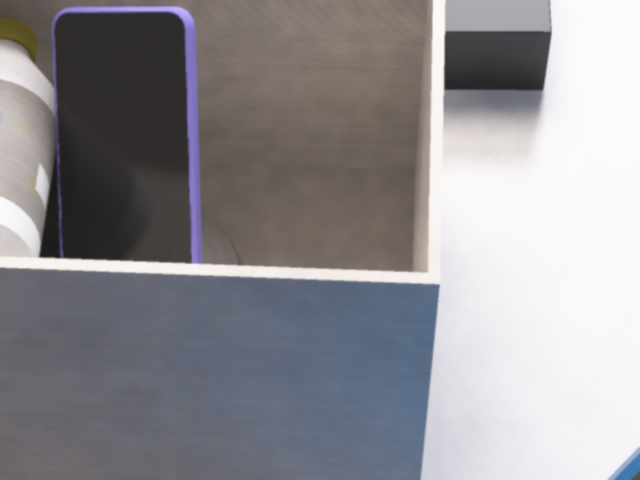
Tell me which of the spot at pixel <226, 143> and the spot at pixel <405, 387> sits nearer to the lens.
the spot at pixel <405, 387>

Tell me the distance from the viewpoint to the spot at pixel <368, 421>.
4 ft

the depth at the phone at pixel <127, 134>?
4 ft

Please tell me the depth of the spot at pixel <576, 247> as seen from the camera.
4 ft

what is distance of the spot at pixel <65, 161> to the camera
4 ft

Tell me the distance from the viewpoint to the spot at pixel <472, 369>.
4 ft

